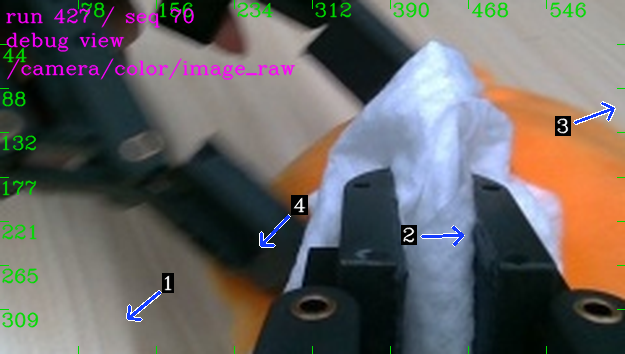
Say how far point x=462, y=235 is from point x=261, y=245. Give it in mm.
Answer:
43
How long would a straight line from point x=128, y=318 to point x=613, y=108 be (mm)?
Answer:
261
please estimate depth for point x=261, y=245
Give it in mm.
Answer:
111
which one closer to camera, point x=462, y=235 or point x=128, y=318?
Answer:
point x=462, y=235
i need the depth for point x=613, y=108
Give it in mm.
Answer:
295
